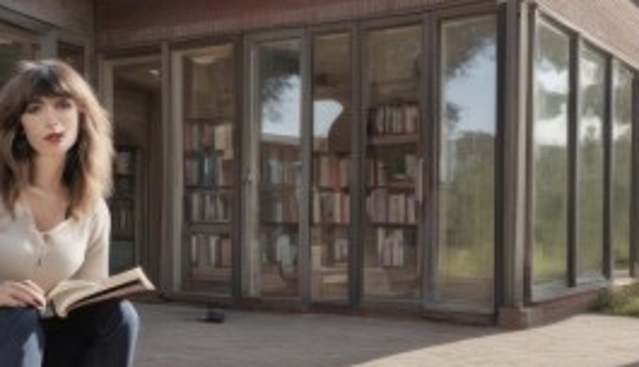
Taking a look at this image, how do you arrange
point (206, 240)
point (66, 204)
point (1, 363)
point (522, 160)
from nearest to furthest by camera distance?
point (1, 363) < point (66, 204) < point (522, 160) < point (206, 240)

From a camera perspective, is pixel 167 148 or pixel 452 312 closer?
pixel 452 312

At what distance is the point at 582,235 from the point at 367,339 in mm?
3526

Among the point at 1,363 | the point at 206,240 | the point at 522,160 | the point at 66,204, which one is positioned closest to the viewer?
the point at 1,363

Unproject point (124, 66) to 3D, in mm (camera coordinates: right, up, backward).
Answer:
(-2193, 1311, -10040)

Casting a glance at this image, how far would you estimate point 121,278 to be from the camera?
245 cm

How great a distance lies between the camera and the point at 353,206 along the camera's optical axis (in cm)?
850

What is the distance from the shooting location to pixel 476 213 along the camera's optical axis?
808 cm

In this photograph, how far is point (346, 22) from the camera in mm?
8499

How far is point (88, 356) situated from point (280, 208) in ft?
21.0

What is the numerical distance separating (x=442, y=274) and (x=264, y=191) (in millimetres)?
2014

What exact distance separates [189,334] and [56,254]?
456 cm

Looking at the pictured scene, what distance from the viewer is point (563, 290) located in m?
8.82

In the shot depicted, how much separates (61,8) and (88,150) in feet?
23.2

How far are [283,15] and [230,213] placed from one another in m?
2.07

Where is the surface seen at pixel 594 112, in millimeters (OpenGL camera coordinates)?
(2988, 774, -9900)

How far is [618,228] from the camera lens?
10744 mm

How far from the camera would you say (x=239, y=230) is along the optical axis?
9.01m

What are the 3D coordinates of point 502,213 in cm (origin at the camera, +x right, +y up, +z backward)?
(159, -26, -786)

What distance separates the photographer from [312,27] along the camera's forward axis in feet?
28.3

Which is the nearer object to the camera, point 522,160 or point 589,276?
point 522,160

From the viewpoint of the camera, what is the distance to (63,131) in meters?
2.60

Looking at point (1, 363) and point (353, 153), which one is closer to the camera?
point (1, 363)
